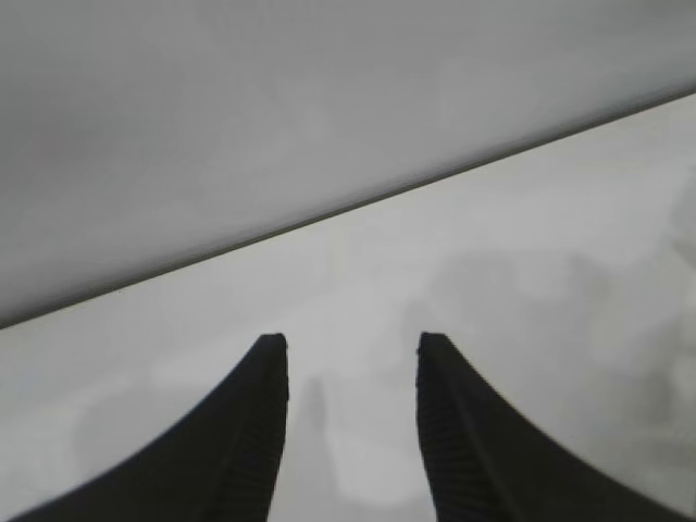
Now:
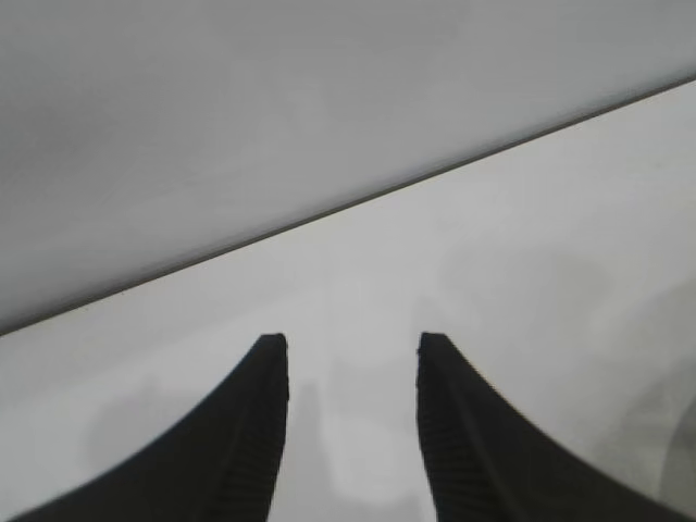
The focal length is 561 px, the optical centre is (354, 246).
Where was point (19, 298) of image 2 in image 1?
[9, 293]
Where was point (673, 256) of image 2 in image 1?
out of view
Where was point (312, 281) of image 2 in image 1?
[322, 282]
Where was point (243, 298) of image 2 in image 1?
[247, 298]
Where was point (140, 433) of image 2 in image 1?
[135, 441]
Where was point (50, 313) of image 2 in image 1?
[42, 309]
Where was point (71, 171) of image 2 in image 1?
[66, 156]
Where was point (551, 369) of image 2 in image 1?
[574, 382]
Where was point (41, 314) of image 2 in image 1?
[33, 310]
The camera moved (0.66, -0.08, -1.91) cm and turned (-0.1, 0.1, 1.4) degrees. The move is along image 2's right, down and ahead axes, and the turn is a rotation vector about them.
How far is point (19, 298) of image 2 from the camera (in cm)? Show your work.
In image 1: (9, 293)
Lens distortion: small
With the camera's turn undone = (9, 293) rotated by (0.1, -0.1, -1.4) degrees = (9, 300)
Shift in x = 9 - 19 = -10 px
Pixels from centre = 9 - 354 = -345 px
Depth = (focal length × move right - pixels from centre × move ahead) / shift = (561 × 0.66 - (-345) × (-1.91)) / (-10) = (370.26 - 658.95) / (-10) = -288.69 / (-10) = 28.9 cm
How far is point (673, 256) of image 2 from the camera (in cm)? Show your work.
In image 1: out of view, so can't triangulate
Depth ≈ 36.0 cm
